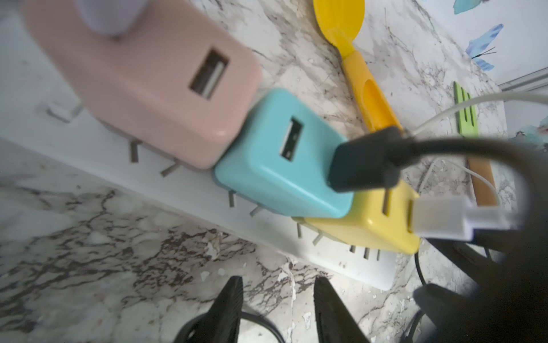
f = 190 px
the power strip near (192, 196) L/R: left
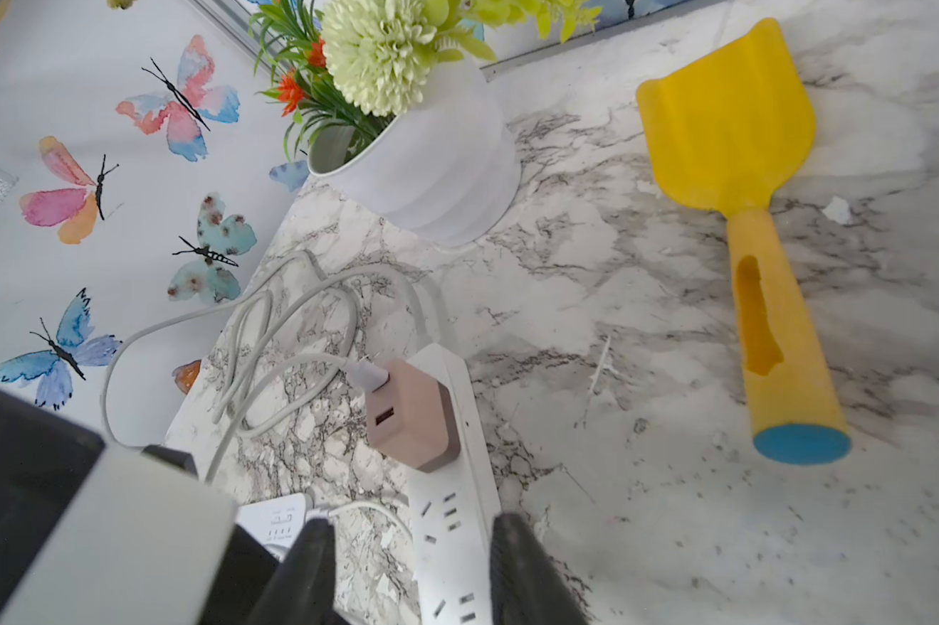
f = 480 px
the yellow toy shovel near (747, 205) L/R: right
